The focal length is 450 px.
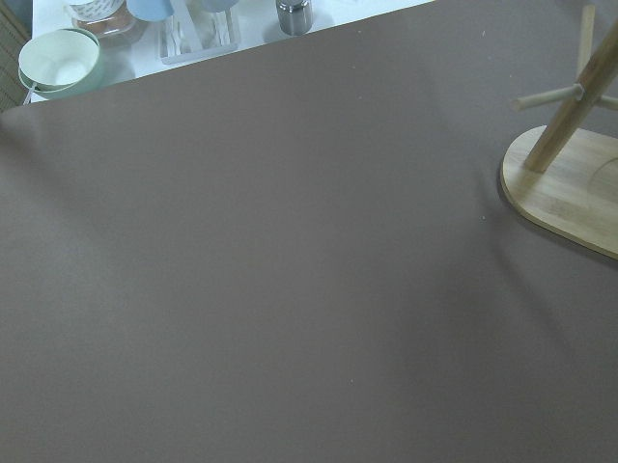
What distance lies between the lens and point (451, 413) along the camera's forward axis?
16.34 inches

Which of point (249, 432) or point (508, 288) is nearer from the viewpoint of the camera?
point (249, 432)

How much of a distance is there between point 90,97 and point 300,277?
15.47 inches

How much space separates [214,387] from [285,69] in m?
0.404

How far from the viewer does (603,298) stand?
0.442m

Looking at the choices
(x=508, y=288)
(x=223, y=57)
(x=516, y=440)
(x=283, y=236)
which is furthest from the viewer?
(x=223, y=57)

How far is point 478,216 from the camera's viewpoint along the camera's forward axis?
0.489 metres

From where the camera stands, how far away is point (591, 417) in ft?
1.322

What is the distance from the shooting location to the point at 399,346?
44.3 cm

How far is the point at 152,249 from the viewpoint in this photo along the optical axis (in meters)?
0.511

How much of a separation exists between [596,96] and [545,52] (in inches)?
8.94

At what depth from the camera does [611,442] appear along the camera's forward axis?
0.394 meters

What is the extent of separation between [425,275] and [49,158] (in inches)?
19.21

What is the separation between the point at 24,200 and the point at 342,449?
473mm

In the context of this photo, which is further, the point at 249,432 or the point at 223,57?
the point at 223,57

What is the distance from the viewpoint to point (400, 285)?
0.467 metres

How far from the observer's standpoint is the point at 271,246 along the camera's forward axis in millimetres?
498

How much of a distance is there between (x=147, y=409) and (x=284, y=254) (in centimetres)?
20.7

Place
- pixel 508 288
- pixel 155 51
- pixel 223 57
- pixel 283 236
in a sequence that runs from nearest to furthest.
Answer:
pixel 508 288 < pixel 283 236 < pixel 223 57 < pixel 155 51

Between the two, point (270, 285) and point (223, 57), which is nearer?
point (270, 285)

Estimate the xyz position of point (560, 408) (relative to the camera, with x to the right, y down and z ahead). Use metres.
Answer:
(0.229, 0.159, 0.408)

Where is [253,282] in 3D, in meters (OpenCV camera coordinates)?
(-0.060, 0.052, 0.484)

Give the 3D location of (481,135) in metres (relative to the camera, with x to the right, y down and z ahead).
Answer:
(0.202, -0.116, 0.528)
